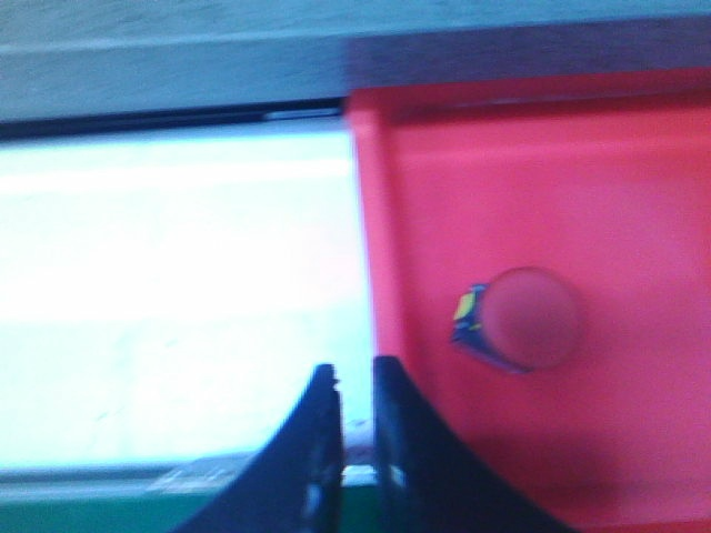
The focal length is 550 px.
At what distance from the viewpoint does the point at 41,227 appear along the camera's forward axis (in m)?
0.294

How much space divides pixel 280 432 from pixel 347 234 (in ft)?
0.680

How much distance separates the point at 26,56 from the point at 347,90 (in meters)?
0.135

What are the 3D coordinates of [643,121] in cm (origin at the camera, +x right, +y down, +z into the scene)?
(15.8, -7.1, 29.9)

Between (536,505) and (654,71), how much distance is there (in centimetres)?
26.0

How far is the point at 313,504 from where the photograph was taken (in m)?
0.078

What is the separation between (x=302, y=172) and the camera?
0.976 ft

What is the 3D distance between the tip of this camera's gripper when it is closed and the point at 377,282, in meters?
0.138

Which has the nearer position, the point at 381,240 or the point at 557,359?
the point at 557,359

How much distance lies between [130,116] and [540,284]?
0.228 meters

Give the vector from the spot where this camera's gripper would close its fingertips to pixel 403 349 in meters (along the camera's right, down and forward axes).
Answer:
(0.020, 0.011, 0.130)

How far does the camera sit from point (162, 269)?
0.939ft

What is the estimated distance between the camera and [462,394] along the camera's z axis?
26.6cm

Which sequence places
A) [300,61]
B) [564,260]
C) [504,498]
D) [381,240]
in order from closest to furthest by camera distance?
[504,498] → [300,61] → [381,240] → [564,260]

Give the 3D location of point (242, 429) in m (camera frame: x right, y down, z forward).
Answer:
(-0.053, 0.085, 0.266)

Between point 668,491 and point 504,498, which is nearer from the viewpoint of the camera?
point 504,498

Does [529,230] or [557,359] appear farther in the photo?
[529,230]

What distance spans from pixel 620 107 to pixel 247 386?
245mm

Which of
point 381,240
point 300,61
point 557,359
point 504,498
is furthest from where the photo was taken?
point 381,240

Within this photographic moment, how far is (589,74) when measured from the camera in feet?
0.857

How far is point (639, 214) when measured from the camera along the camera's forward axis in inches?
11.27

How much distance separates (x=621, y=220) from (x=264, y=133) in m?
0.195

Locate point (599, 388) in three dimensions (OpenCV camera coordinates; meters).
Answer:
(0.119, 0.065, 0.266)

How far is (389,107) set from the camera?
278mm

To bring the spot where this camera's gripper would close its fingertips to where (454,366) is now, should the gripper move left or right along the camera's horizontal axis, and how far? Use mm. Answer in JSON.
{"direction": "right", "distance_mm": 47}

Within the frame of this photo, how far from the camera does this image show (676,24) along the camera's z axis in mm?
219

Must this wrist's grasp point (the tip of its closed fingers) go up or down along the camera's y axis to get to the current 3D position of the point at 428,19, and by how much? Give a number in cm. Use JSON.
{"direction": "up", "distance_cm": 12.1}
